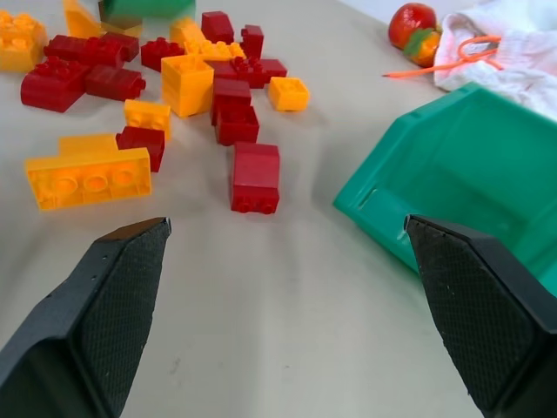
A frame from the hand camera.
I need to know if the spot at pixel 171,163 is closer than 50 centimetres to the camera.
Yes
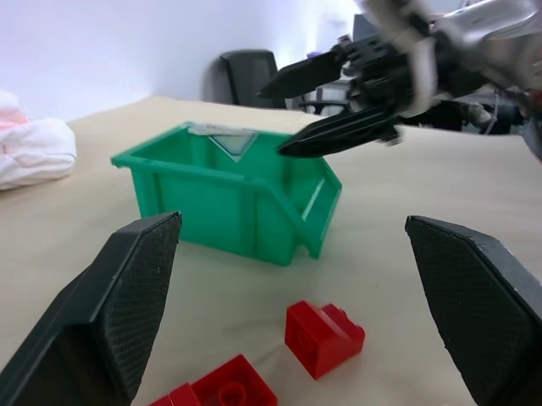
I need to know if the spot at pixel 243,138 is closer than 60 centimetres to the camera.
Yes
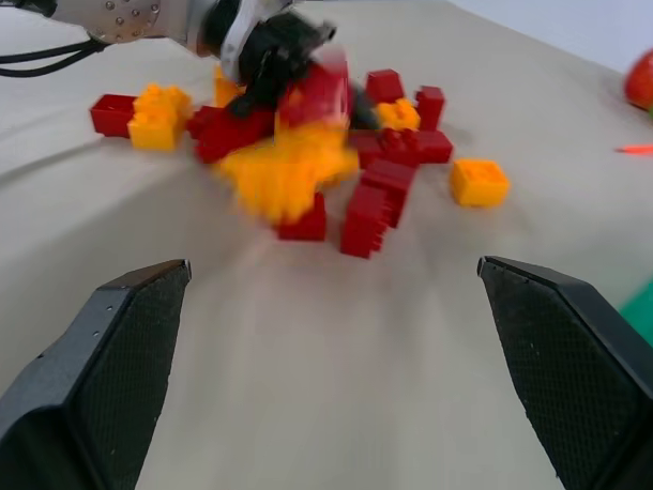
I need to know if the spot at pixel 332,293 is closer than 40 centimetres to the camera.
Yes
